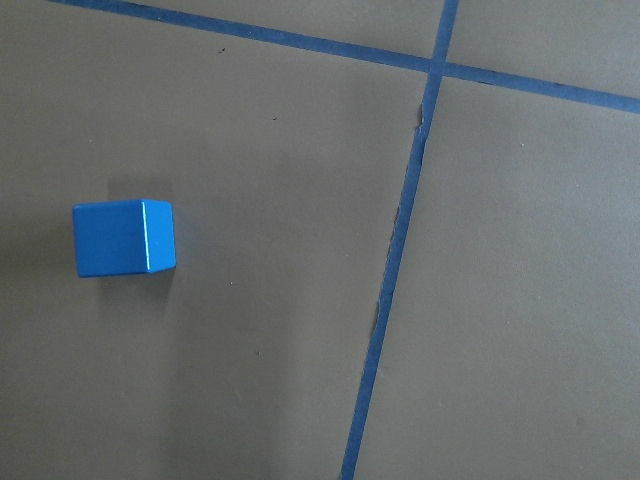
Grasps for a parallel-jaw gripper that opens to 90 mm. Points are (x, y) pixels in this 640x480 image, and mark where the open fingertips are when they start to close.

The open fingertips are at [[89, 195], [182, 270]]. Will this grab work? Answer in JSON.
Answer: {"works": true}

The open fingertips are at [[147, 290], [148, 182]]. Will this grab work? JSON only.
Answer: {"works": true}

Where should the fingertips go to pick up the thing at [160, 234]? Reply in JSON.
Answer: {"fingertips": [[125, 180], [138, 293]]}

